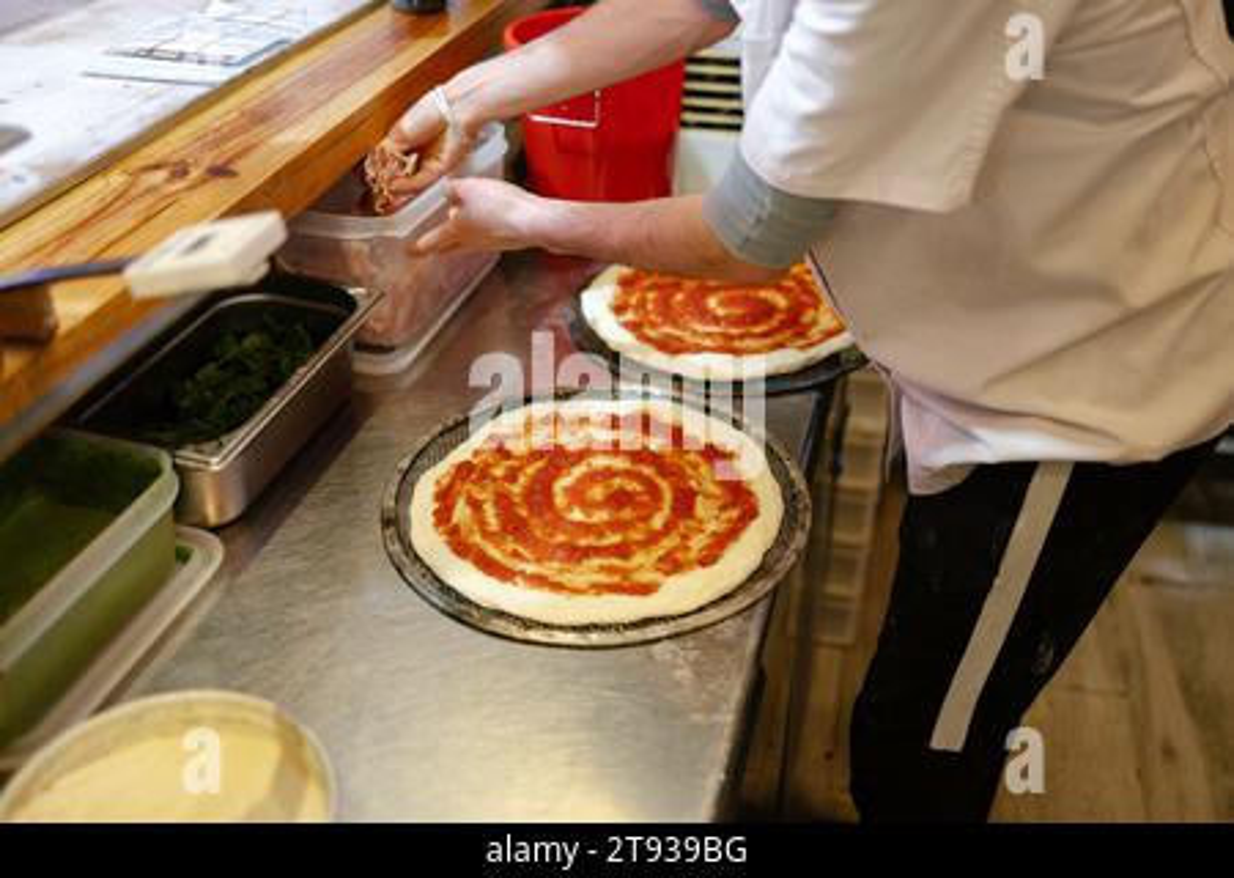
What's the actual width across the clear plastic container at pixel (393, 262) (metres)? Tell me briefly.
Just about 0.16 m.
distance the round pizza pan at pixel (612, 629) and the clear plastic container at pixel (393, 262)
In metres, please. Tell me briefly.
approx 0.48 m
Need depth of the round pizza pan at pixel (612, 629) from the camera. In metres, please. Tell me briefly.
The round pizza pan at pixel (612, 629) sits about 1.41 m away.
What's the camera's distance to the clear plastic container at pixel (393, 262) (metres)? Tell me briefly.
I'd say 1.70 m.
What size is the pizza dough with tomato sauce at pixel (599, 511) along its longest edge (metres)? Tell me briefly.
0.32 m, roughly.
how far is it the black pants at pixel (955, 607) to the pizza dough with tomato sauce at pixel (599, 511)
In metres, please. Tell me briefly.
That's roughly 0.32 m.
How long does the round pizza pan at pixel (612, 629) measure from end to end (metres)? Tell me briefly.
Around 0.34 m, longest side.
